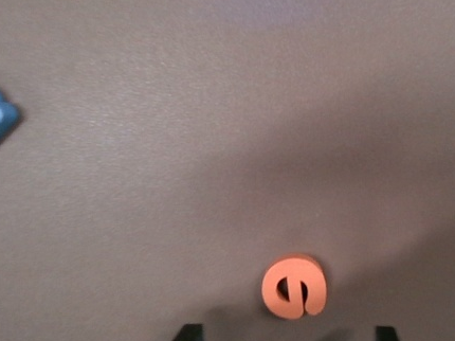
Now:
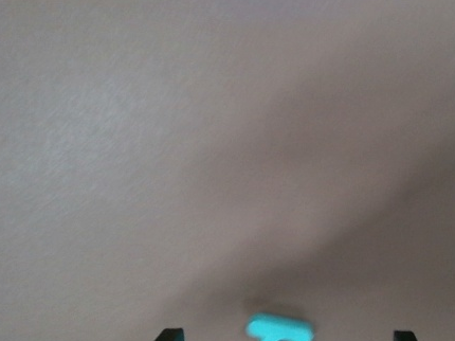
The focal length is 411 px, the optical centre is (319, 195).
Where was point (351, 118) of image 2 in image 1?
[404, 246]
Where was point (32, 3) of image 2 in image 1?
[86, 72]
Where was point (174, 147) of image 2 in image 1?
[204, 246]
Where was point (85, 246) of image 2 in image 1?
[88, 332]
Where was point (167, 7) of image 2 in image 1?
[227, 98]
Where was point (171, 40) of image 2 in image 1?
[225, 133]
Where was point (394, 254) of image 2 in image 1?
out of view
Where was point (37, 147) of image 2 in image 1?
[59, 221]
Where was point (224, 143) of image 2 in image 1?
[260, 250]
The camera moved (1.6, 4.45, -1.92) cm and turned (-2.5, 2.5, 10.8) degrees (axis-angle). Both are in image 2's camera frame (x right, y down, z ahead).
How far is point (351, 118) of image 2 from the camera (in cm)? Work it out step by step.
Match in image 1: (404, 246)
Lens distortion: small
With the camera's turn undone = (404, 246) rotated by (2.5, -2.5, -10.8) degrees = (392, 213)
Parallax in y = 213 - 118 = 95 px
Pixels from centre = 213 - 195 = 18 px
Depth = (focal length · move down - pixels from centre · move ahead) / parallax = (411 · 4.45 - 18 · (-1.92)) / 95 = (1828.95 - (-34.56)) / 95 = 1863.51 / 95 = 19.6 cm
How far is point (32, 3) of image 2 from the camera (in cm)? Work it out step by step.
Match in image 1: (86, 72)
Lens distortion: small
With the camera's turn undone = (86, 72) rotated by (2.5, -2.5, -10.8) degrees = (37, 98)
Parallax in y = 98 - 3 = 95 px
Pixels from centre = 98 - 195 = -97 px
Depth = (focal length · move down - pixels from centre · move ahead) / parallax = (411 · 4.45 - (-97) · (-1.92)) / 95 = (1828.95 - 186.24) / 95 = 1642.71 / 95 = 17.3 cm
